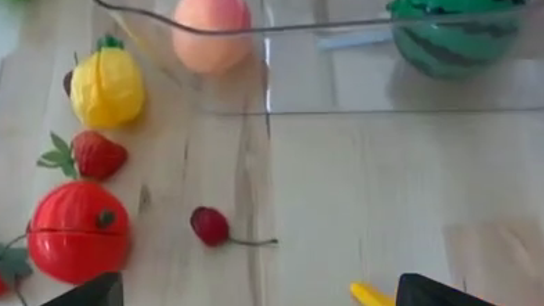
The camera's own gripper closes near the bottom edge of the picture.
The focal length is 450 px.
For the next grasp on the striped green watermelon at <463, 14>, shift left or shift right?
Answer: Right
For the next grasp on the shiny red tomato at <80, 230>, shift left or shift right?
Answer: Left
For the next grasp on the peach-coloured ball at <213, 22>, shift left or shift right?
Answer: Left
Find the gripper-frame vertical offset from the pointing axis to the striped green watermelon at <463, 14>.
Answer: 0.072 m up
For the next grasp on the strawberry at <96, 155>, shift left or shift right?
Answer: Left
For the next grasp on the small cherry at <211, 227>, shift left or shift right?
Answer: Left
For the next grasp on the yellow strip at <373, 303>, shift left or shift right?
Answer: Right
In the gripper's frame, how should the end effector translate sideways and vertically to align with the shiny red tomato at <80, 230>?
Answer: 0.087 m left, then 0.037 m down
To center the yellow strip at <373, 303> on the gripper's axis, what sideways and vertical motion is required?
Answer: 0.065 m right, then 0.062 m down
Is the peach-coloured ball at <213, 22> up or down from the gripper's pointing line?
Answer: Up
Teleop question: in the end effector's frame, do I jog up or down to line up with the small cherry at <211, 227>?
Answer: Down
